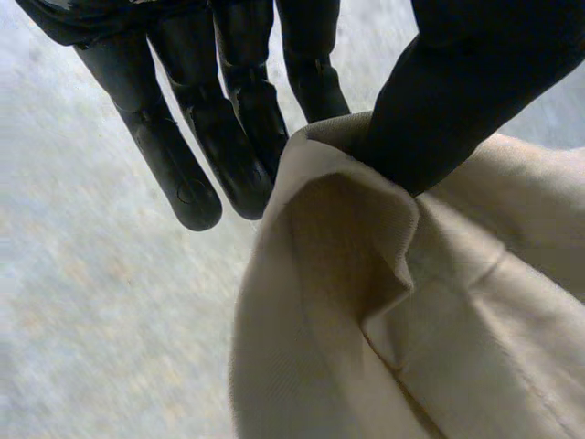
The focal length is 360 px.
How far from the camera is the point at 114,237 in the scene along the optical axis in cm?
60.1

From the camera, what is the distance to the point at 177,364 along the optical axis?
0.620 meters

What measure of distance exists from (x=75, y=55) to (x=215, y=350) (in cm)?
56.1

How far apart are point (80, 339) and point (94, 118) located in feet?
1.204

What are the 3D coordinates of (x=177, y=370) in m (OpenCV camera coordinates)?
(-0.201, 0.257, 0.619)

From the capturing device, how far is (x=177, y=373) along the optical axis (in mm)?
619

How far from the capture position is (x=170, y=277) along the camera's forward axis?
2.051 feet

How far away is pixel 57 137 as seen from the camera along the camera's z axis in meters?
0.583

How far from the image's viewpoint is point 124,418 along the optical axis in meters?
0.589

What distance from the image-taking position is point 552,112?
943 millimetres

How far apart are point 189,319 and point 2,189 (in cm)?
35.9

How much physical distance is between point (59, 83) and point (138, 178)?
7.75 inches

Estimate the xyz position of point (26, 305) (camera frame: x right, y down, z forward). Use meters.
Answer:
(-0.417, 0.129, 0.557)

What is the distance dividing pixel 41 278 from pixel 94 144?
0.233 metres

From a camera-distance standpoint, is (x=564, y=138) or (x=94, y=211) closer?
(x=94, y=211)

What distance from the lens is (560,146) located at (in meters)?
0.947

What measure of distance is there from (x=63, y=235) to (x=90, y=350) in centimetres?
19.2

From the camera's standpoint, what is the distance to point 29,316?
0.556m

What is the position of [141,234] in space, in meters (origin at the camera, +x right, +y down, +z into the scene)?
(-0.261, 0.021, 0.614)

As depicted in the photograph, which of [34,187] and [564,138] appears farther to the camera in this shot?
[564,138]

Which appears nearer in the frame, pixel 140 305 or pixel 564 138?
pixel 140 305
